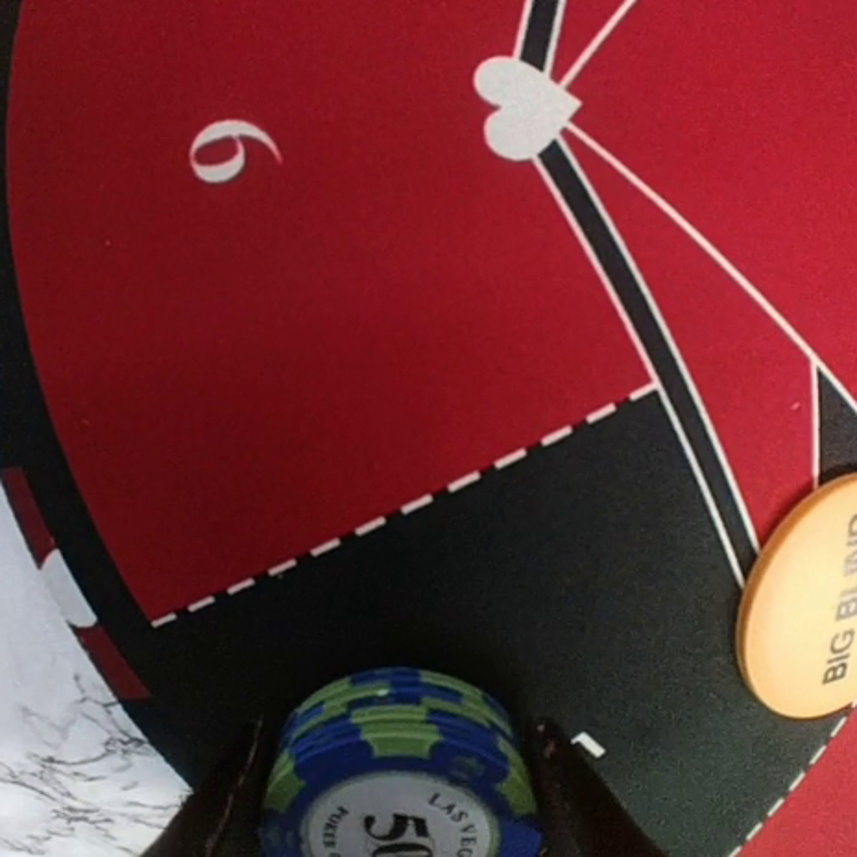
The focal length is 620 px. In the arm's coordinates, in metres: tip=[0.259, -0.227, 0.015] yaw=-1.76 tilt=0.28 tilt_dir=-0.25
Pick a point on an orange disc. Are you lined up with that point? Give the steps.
Orange disc: pixel (839, 584)
Going straight down, the gripper lands at: (400, 751)
Gap right in the picture ≈ 0.080 m
Gap up in the picture ≈ 0.023 m
Picture right, in the arm's axes = (cos(yaw), sin(yaw)) = (cos(-1.76), sin(-1.76)) = (-0.188, -0.982)
Picture up, in the arm's axes = (-sin(yaw), cos(yaw)) = (0.982, -0.188)
Move = gap right × picture right + gap up × picture up = 0.080 × (-0.188, -0.982) + 0.023 × (0.982, -0.188) = (0.008, -0.083) m
Goal = tip + move = (0.259, -0.227) + (0.008, -0.083) = (0.267, -0.310) m
Length of the move = √(0.008² + (-0.083)²) = 0.083 m
Lined up (within 0.02 m)? 0.083 ≥ 0.02, so no
